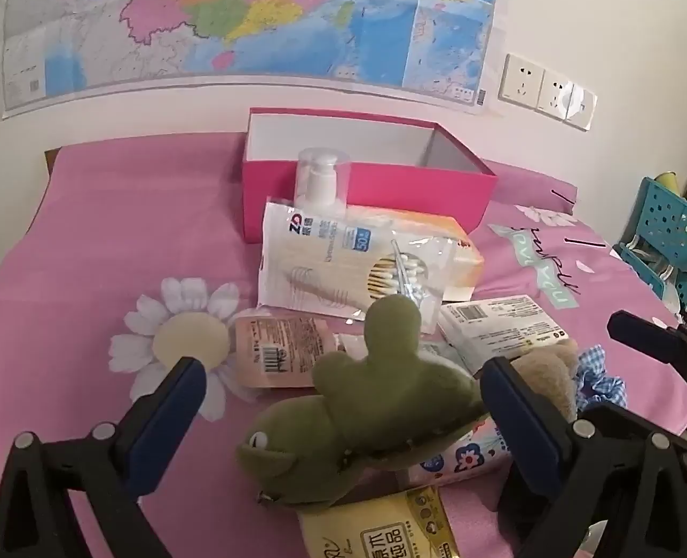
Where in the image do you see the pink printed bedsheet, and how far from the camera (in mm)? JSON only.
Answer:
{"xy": [87, 252], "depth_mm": 291}

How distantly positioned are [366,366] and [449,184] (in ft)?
0.821

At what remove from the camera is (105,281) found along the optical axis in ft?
0.879

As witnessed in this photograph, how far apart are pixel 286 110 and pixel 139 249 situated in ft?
0.848

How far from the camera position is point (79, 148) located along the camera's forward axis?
0.378 m

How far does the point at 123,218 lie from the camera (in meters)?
0.346

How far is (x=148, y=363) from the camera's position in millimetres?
219

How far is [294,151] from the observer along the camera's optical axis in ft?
1.429

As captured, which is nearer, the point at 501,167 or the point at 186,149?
the point at 186,149

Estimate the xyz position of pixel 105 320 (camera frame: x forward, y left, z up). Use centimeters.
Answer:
(23.9, 21.4, -3.9)

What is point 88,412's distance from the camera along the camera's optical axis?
0.569 ft

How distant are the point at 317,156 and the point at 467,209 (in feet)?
0.617

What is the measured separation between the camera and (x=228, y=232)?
34.9cm

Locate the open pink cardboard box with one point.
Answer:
(355, 184)

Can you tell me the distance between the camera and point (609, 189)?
610 millimetres

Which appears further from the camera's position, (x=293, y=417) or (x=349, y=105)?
(x=349, y=105)

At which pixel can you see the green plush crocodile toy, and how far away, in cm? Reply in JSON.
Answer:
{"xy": [355, 407], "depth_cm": 12.2}

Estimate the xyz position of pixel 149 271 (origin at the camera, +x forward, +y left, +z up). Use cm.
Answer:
(28.7, 19.2, 0.7)

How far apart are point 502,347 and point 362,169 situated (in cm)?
19.7

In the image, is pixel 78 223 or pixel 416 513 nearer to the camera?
pixel 416 513
